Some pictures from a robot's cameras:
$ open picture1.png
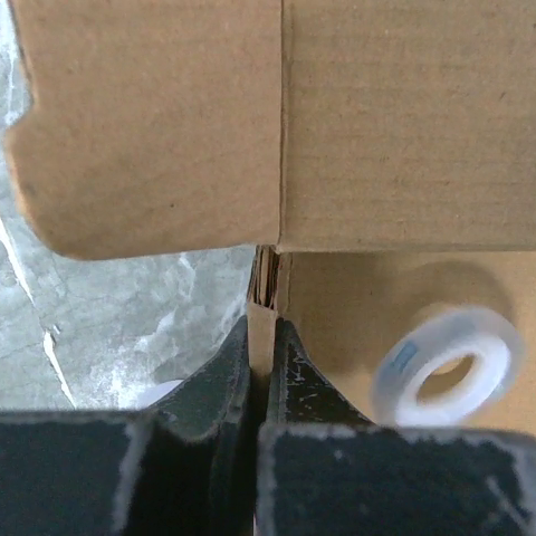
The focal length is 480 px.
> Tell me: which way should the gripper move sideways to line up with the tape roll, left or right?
right
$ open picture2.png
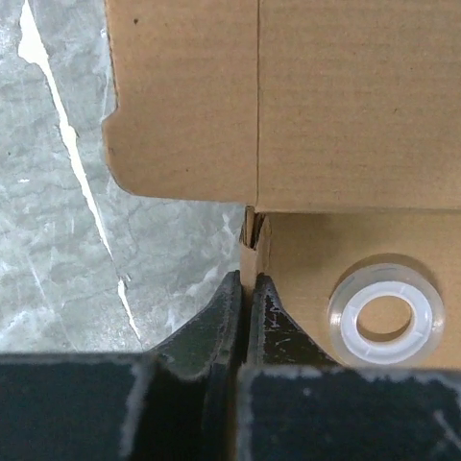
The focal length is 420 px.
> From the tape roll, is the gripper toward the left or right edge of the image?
left
